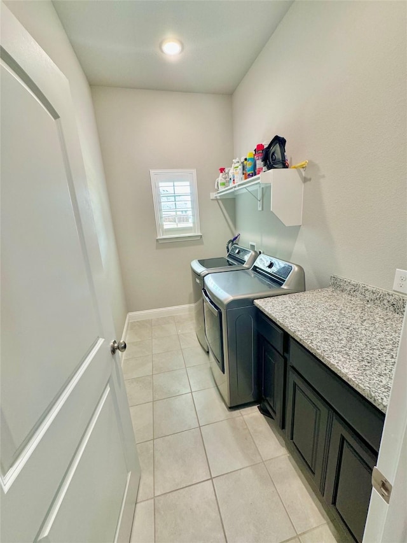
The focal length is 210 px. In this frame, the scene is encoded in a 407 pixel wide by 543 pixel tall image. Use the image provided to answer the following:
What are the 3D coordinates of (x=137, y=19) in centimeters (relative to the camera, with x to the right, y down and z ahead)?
(-48, -184, 155)

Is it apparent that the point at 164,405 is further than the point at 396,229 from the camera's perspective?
Yes

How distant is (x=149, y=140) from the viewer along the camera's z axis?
8.45 feet

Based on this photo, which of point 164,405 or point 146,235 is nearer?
point 164,405

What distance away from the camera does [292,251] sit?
1.87m

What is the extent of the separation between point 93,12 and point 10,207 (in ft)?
6.57

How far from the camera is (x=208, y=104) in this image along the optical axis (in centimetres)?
263

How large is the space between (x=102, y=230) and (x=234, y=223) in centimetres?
177

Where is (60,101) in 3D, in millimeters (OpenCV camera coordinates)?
(-498, -590, 739)

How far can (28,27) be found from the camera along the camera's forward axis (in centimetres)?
112

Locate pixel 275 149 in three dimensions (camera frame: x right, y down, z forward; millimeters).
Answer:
(574, -979, 1704)

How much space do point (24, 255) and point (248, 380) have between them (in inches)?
61.3

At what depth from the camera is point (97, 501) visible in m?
0.73

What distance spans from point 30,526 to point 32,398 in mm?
240

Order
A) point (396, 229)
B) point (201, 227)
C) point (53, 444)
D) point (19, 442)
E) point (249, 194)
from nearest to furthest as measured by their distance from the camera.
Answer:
point (19, 442), point (53, 444), point (396, 229), point (249, 194), point (201, 227)

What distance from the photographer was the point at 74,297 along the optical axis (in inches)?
27.3

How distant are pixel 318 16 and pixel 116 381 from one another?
243cm

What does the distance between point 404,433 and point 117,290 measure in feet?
8.32

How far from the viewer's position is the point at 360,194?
123cm

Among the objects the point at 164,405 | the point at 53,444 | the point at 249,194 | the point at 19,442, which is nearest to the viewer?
the point at 19,442

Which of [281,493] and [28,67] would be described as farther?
[281,493]

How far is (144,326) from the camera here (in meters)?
2.94

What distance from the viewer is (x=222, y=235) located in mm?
3086
